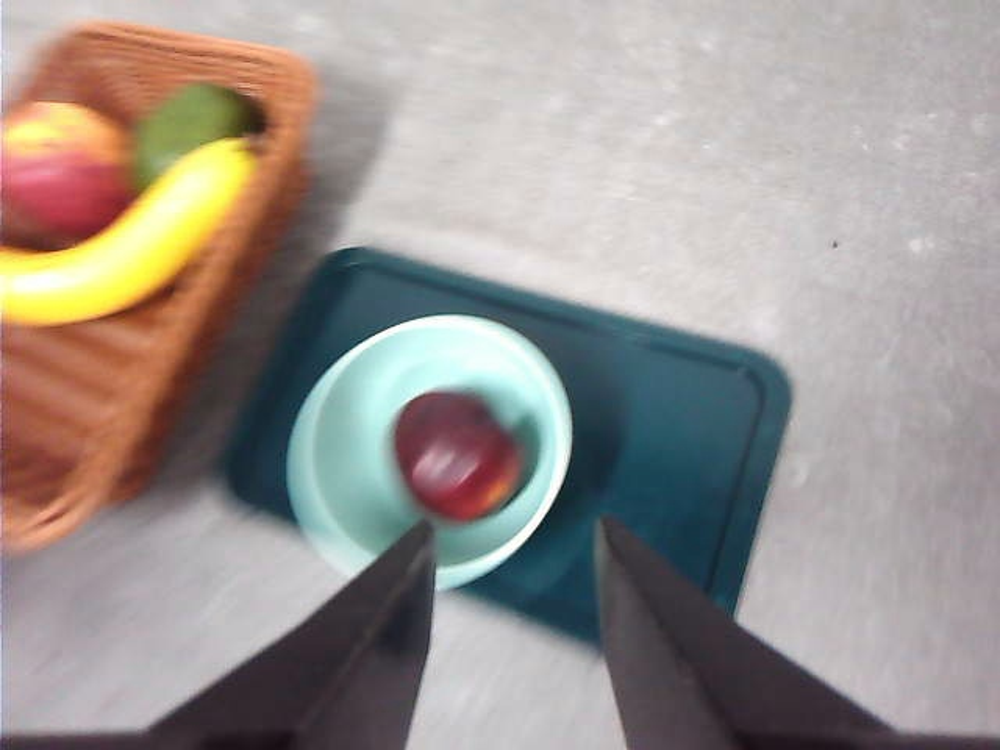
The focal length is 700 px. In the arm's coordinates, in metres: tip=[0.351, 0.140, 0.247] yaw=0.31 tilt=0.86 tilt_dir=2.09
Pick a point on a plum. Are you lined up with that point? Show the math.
Plum: at (457, 453)
Going straight down, the gripper lands at: (621, 654)
Error right in the picture ~ -0.060 m
Error up in the picture ~ 0.073 m
Picture right, in the arm's axes = (cos(yaw), sin(yaw)) = (cos(0.31), sin(0.31)) = (0.952, 0.305)
Picture up, in the arm's axes = (-sin(yaw), cos(yaw)) = (-0.305, 0.952)
Move = error right * picture right + error up * picture up = -0.060 * (0.952, 0.305) + 0.073 * (-0.305, 0.952) = (-0.079, 0.051) m
New position = tip + move = (0.351, 0.140) + (-0.079, 0.051) = (0.272, 0.191) m
Length of the move = sqrt((-0.079)**2 + 0.051**2) = 0.094 m
Lined up (within 0.02 m)? 0.094 >= 0.02, so no
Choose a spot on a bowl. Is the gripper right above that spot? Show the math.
Bowl: at (352, 453)
Going straight down, the gripper lands at: (621, 654)
Error right in the picture ~ -0.118 m
Error up in the picture ~ 0.084 m
Picture right, in the arm's axes = (cos(yaw), sin(yaw)) = (cos(0.31), sin(0.31)) = (0.952, 0.305)
Picture up, in the arm's axes = (-sin(yaw), cos(yaw)) = (-0.305, 0.952)
Move = error right * picture right + error up * picture up = -0.118 * (0.952, 0.305) + 0.084 * (-0.305, 0.952) = (-0.138, 0.044) m
New position = tip + move = (0.351, 0.140) + (-0.138, 0.044) = (0.213, 0.184) m
Length of the move = sqrt((-0.138)**2 + 0.044**2) = 0.145 m
Lined up (within 0.02 m)? 0.145 >= 0.02, so no
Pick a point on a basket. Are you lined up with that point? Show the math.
Basket: at (94, 392)
Going straight down, the gripper lands at: (621, 654)
Error right in the picture ~ -0.289 m
Error up in the picture ~ 0.138 m
Picture right, in the arm's axes = (cos(yaw), sin(yaw)) = (cos(0.31), sin(0.31)) = (0.952, 0.305)
Picture up, in the arm's axes = (-sin(yaw), cos(yaw)) = (-0.305, 0.952)
Move = error right * picture right + error up * picture up = -0.289 * (0.952, 0.305) + 0.138 * (-0.305, 0.952) = (-0.317, 0.043) m
New position = tip + move = (0.351, 0.140) + (-0.317, 0.043) = (0.034, 0.183) m
Length of the move = sqrt((-0.317)**2 + 0.043**2) = 0.320 m
Lined up (within 0.02 m)? 0.320 >= 0.02, so no
